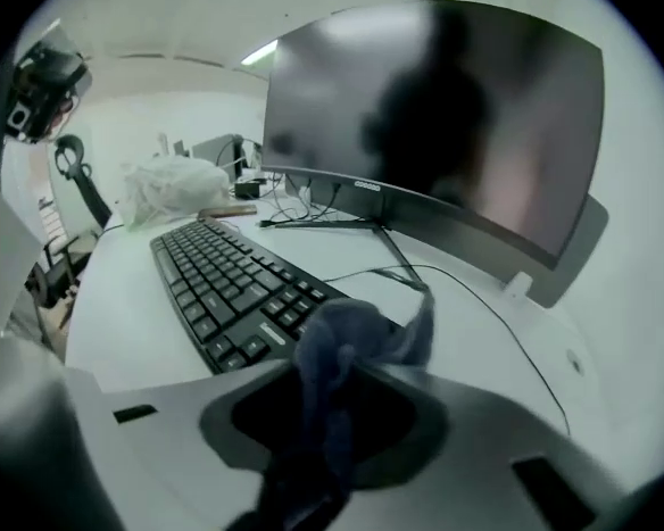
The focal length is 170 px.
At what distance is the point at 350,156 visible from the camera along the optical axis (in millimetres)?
259

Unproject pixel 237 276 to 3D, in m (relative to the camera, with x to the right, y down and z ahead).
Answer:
(-0.102, 0.011, 0.170)

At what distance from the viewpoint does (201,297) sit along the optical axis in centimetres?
14.2

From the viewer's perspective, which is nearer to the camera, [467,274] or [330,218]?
[467,274]

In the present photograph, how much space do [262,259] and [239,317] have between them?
83 millimetres

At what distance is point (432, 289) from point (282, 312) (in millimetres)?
202

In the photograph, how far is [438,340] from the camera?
15.5cm

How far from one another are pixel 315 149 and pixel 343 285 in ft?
0.854

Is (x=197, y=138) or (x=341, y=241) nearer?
(x=341, y=241)

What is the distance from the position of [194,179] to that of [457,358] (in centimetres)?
60.5

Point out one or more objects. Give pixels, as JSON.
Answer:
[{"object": "dark cloth", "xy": [346, 326]}]

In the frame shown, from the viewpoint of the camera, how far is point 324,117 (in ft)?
0.837

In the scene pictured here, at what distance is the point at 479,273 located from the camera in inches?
10.83

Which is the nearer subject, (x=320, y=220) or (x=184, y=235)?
(x=184, y=235)

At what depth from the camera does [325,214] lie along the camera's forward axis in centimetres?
43.1

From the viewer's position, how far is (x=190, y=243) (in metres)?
0.215

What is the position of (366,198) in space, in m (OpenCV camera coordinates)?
(0.082, -0.159, 0.390)

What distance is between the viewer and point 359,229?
1.188ft
